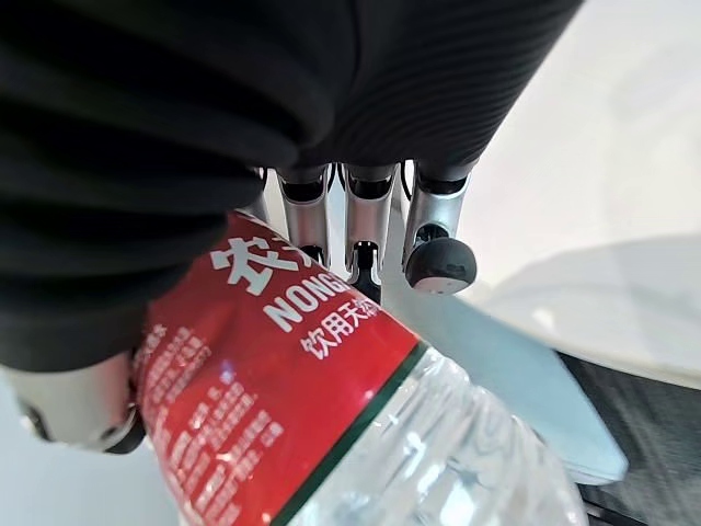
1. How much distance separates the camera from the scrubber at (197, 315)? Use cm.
Not in this picture
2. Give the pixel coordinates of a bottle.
(297, 384)
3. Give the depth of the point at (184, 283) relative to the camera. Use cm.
8 cm
